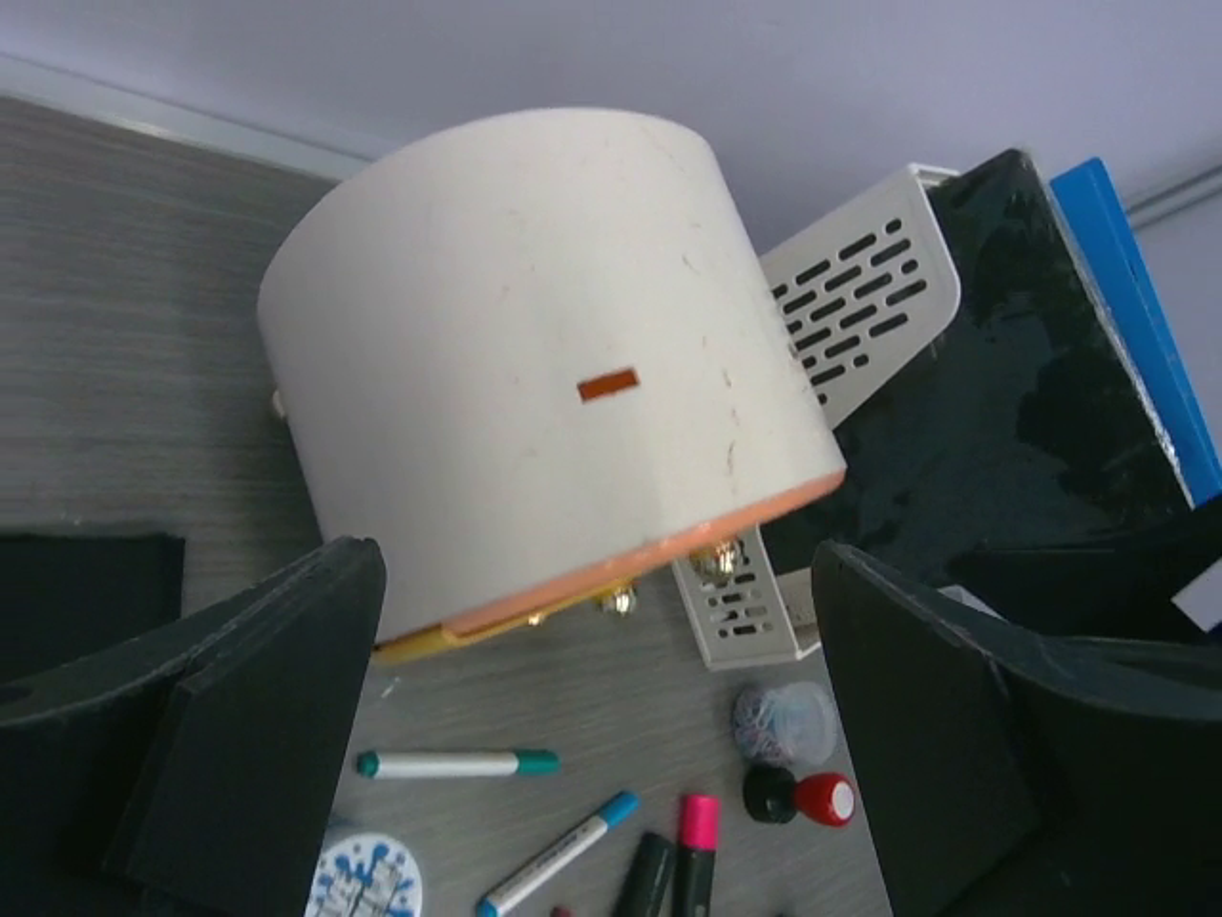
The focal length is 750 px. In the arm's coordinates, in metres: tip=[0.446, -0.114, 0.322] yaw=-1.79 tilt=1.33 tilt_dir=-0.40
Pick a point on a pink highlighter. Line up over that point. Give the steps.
Pink highlighter: at (697, 820)
Spot straight below the gripper: (236, 687)
Gap right in the picture ≈ 0.302 m
Gap up in the picture ≈ -0.070 m
Picture right, in the arm's axes = (cos(yaw), sin(yaw)) = (cos(-1.79), sin(-1.79)) = (-0.217, -0.976)
Picture up, in the arm's axes = (-sin(yaw), cos(yaw)) = (0.976, -0.217)
Move = gap right × picture right + gap up × picture up = 0.302 × (-0.217, -0.976) + (-0.070) × (0.976, -0.217) = (-0.134, -0.280) m
Goal = tip + move = (0.446, -0.114) + (-0.134, -0.280) = (0.312, -0.394) m
Distance to move = √((-0.134)² + (-0.280)²) = 0.310 m
Lined up before moving (within 0.02 m)? 0.310 ≥ 0.02, so no
